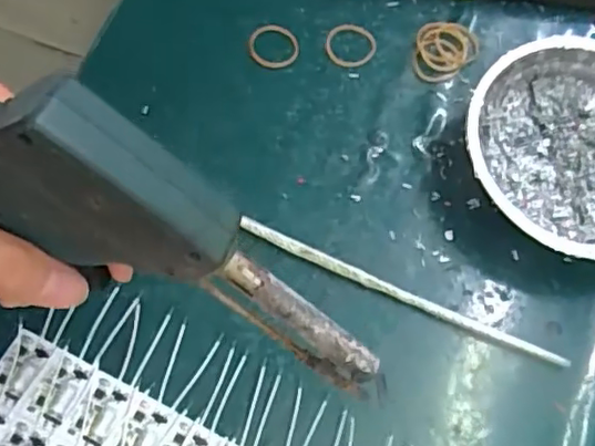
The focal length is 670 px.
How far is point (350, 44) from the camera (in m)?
0.405
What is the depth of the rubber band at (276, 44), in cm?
40.5
